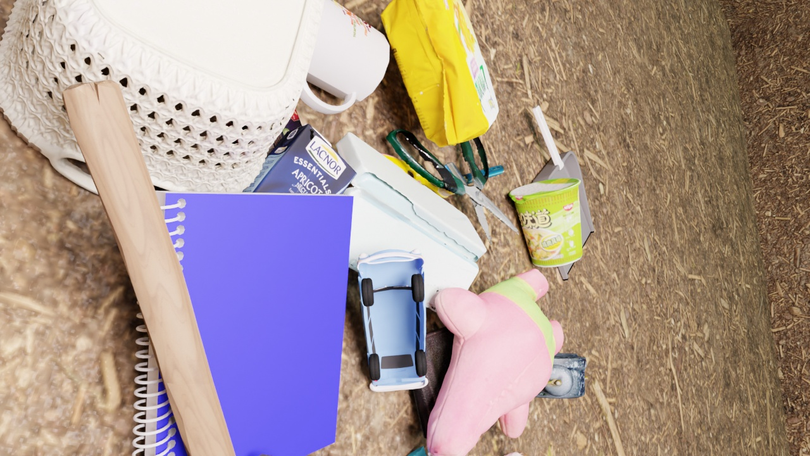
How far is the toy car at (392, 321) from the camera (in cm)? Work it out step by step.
Edges: (389, 250), (395, 391)
Real size ≈ 12.6 cm
Apparent size = √((395 - 389)² + (391 - 250)²) = 141 px
Focal length ≈ 580 px
Depth = focal length · real size / apparent size = 580 · 12.6 / 141 = 51.8 cm
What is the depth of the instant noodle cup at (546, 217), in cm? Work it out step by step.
Edges: (545, 180), (546, 267)
Real size ≈ 12.3 cm
Apparent size = √((546 - 545)² + (267 - 180)²) = 87 px
Depth = focal length · real size / apparent size = 580 · 12.3 / 87 = 82.0 cm
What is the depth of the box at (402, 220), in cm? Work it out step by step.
Edges: (336, 144), (484, 252)
Real size ≈ 18.4 cm
Apparent size = √((484 - 336)² + (252 - 144)²) = 183 px
Depth = focal length · real size / apparent size = 580 · 18.4 / 183 = 58.3 cm
